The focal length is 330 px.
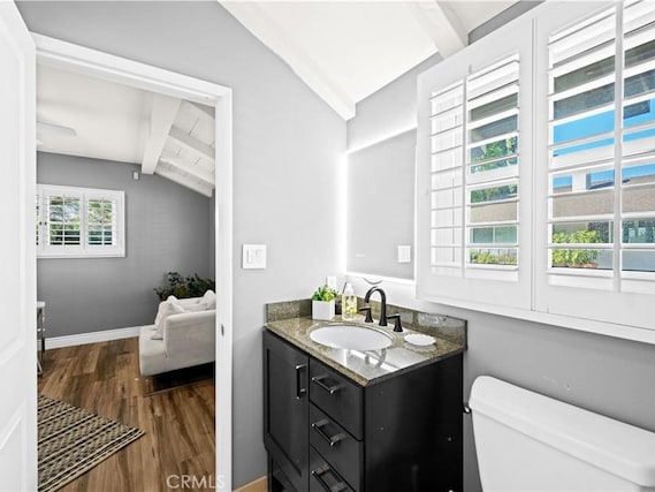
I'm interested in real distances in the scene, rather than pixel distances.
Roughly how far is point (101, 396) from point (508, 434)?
307 centimetres

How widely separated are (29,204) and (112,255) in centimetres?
374

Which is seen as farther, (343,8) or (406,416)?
(343,8)

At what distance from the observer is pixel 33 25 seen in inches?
46.8

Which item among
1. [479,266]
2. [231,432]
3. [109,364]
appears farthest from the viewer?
[109,364]

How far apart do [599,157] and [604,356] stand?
612mm

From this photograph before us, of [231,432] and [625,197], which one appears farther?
[231,432]

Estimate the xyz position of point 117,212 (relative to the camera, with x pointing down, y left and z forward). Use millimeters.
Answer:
(-456, 2866, 4366)

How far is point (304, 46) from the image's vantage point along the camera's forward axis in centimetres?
176

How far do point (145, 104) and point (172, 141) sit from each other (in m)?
0.73

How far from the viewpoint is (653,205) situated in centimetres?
91

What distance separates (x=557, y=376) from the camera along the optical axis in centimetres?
114

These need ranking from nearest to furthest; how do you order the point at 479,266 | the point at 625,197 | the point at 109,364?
the point at 625,197 → the point at 479,266 → the point at 109,364

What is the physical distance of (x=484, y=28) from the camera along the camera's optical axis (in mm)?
1387

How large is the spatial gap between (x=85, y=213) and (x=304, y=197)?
3751mm

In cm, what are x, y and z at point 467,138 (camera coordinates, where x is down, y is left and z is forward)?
(-43, -56, 131)

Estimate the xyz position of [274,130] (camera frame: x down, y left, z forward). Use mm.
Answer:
(-639, 297, 1800)

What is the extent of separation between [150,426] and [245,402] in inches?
44.8

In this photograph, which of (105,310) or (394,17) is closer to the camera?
(394,17)

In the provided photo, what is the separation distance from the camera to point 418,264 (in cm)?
153

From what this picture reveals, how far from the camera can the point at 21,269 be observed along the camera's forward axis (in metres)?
1.04

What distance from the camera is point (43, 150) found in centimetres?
385

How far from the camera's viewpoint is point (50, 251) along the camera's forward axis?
3.91 m
